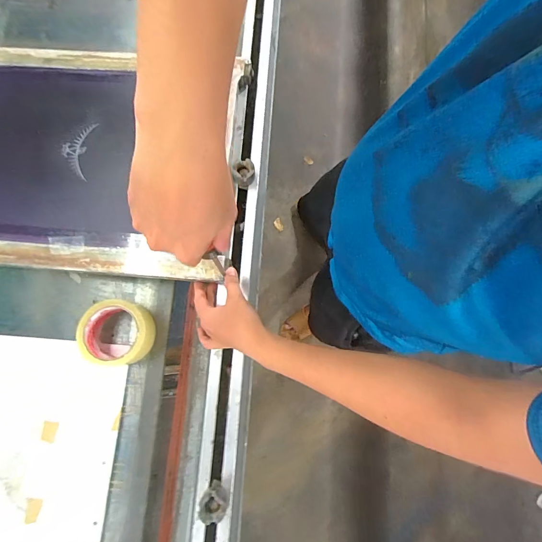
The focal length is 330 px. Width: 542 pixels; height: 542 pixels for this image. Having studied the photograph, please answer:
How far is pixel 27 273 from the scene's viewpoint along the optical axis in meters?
0.543

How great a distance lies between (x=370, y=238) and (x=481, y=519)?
4.561 ft

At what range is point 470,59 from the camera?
0.208m

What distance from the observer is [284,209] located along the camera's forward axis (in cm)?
134.9

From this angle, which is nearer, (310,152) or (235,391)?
(235,391)

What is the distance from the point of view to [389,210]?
281 mm

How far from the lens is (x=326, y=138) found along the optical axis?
135.6 centimetres

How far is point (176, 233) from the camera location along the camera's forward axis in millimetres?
252

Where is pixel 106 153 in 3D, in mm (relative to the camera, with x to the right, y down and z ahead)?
(-273, -195, 551)

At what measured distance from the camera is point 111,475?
1.613 feet

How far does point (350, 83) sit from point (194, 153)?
1.351 meters

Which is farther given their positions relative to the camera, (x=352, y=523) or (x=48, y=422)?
(x=352, y=523)

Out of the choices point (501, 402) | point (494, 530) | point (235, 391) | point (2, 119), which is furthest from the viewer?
point (494, 530)

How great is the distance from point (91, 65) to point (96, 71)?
0.015 meters

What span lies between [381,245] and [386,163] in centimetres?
7.1

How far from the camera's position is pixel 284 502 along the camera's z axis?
1174mm

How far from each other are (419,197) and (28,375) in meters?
0.597

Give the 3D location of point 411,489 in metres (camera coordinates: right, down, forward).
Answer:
(0.517, 0.807, 1.227)

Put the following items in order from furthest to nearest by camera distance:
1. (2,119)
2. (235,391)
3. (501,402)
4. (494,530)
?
(494,530), (2,119), (235,391), (501,402)

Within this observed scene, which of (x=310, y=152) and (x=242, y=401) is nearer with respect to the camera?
(x=242, y=401)

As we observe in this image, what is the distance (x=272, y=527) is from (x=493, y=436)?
115.5 cm

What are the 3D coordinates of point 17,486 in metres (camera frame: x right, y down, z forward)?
(-0.364, 0.310, 0.479)

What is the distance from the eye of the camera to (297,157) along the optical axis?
1350 mm
